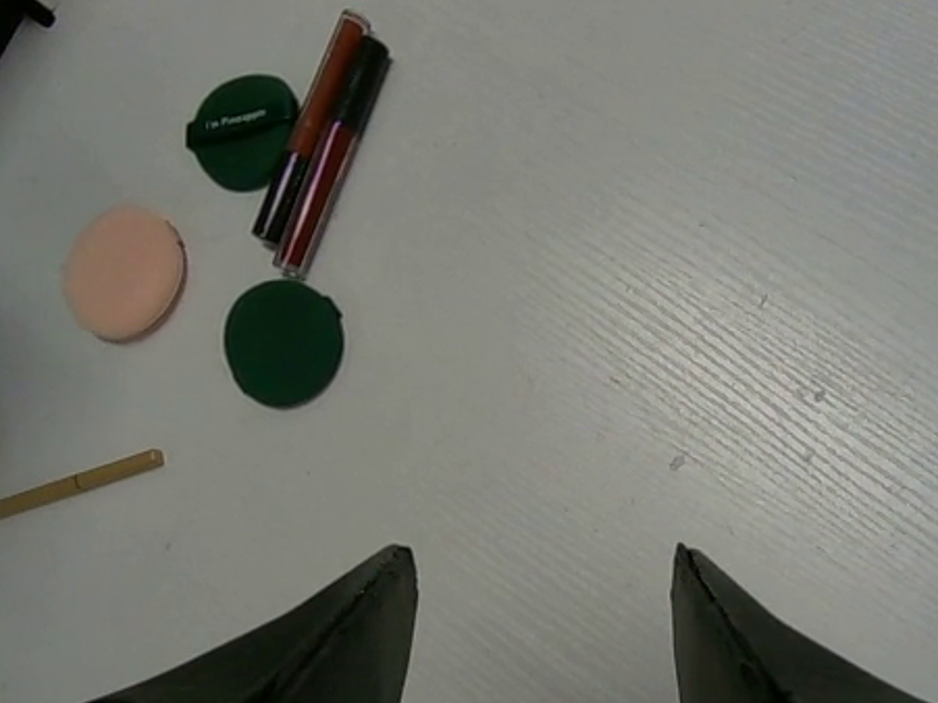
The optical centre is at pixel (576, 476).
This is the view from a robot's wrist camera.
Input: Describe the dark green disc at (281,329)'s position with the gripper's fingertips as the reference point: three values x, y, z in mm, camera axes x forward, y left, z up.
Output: 190, 117, 78
